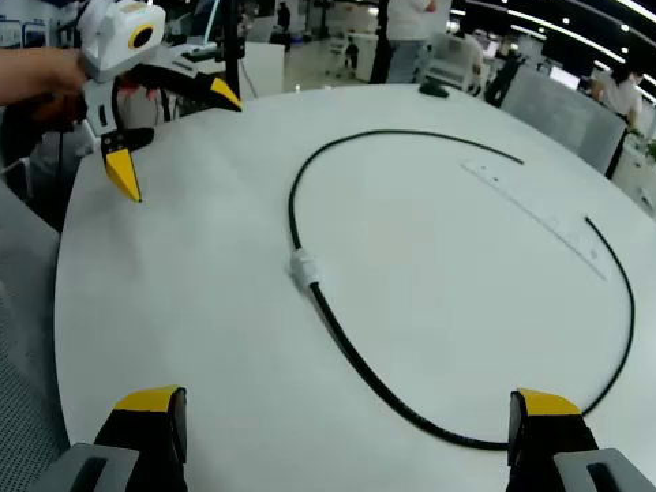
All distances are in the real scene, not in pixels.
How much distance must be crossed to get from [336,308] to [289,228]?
0.100 m

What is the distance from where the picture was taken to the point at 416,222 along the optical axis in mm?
293

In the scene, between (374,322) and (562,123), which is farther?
(562,123)

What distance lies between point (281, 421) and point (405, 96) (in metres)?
0.776

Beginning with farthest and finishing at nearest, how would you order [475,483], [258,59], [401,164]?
[258,59]
[401,164]
[475,483]

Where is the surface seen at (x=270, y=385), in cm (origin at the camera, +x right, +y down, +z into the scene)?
(-3.7, 8.9, 16.9)

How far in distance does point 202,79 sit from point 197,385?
0.941 ft

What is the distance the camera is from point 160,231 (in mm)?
270

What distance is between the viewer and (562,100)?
64.4cm

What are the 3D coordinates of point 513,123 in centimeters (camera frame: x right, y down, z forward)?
(53.9, -36.6, 66.8)

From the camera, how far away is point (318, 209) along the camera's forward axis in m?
0.301

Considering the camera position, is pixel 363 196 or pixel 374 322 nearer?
pixel 374 322

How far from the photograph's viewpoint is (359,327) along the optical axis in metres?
0.203

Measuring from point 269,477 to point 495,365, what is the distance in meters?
0.175

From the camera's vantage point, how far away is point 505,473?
0.118 metres

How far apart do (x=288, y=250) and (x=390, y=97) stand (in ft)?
1.921

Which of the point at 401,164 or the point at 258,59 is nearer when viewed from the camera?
the point at 401,164

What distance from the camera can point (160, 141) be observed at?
442 mm

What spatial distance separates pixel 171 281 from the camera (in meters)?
0.224

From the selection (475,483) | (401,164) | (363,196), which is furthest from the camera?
(401,164)

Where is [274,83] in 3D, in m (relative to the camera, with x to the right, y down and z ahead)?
(-0.388, -1.174, 1.838)

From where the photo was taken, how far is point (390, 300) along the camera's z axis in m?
0.222

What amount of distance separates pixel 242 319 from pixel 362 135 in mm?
360
